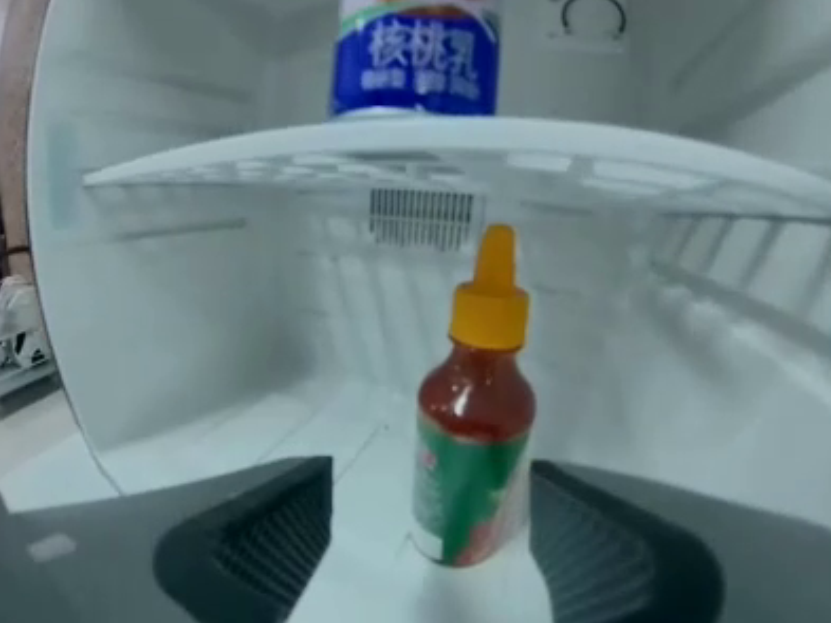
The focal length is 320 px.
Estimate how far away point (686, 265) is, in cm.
13.3
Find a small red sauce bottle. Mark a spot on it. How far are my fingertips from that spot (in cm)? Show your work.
Where the fingertips would meet: pixel (408, 460), depth ~ 10.7 cm
Small red sauce bottle: pixel (476, 404), depth ~ 12.6 cm
Ahead = object depth - fingertip depth = 12.6 - 10.7 = 1.9 cm
Right of the fingertips ~ 2.7 cm
Down from the fingertips ~ -1.5 cm
Total distance = sqrt(ahead**2 + right**2 + down**2) = sqrt(1.9**2 + 2.7**2 + (-1.5)**2) = 3.6 cm
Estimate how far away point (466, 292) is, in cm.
12.2
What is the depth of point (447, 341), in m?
0.271
